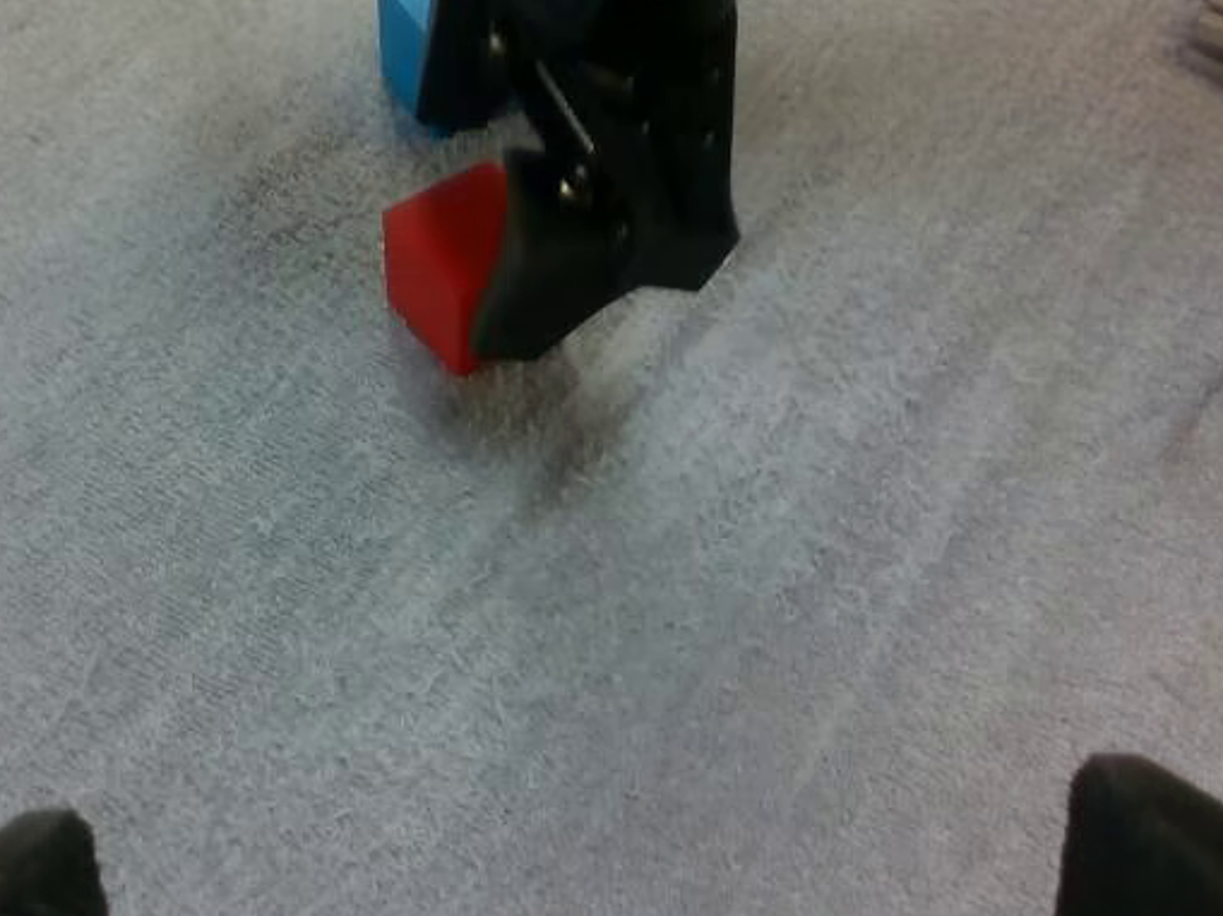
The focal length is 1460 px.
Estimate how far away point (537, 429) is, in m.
0.420
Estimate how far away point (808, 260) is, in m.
0.455
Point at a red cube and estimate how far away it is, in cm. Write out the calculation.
Pixel: (448, 265)
Opposite edges: (444, 181), (444, 366)
Size in the image = 366 - 181 = 185 px
Physical size ≈ 5.2 cm
Depth = focal length · physical size / size in the image = 1460 · 5.2 / 185 = 41.0 cm
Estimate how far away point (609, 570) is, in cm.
39.4
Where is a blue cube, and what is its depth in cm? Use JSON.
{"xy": [402, 27], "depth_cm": 46.8}
